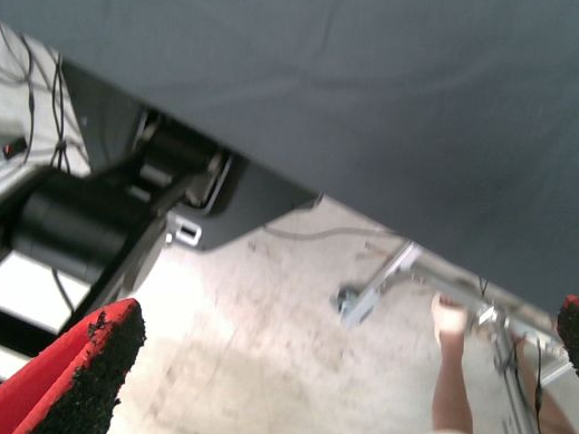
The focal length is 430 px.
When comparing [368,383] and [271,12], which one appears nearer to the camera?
[271,12]

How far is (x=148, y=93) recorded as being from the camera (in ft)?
0.880

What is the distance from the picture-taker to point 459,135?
0.831 feet

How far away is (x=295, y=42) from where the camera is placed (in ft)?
0.786

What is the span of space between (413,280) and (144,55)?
959 mm

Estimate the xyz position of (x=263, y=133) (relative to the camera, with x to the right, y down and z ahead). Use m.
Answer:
(-0.016, -0.053, 0.273)

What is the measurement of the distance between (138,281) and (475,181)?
235mm

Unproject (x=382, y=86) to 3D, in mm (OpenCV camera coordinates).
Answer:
(54, -77, 245)

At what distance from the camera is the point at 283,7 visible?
0.754 feet

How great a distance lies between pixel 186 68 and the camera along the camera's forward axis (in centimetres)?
25.7

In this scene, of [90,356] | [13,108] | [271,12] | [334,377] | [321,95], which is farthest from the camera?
[334,377]

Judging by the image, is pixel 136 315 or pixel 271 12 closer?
pixel 136 315

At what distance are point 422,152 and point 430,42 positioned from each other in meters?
0.066

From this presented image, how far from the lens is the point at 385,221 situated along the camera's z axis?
0.964ft

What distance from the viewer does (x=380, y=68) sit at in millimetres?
240

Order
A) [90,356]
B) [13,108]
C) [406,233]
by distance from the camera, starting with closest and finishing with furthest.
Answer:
1. [90,356]
2. [406,233]
3. [13,108]

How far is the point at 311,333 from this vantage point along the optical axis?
3.766 feet

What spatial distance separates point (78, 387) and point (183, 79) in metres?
0.220

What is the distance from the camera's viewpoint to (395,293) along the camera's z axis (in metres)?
1.099

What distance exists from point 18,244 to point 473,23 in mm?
431

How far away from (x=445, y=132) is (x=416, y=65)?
0.045 meters

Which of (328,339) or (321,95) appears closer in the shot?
(321,95)

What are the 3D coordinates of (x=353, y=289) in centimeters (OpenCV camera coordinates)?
(16.3, 18.4, 109.5)
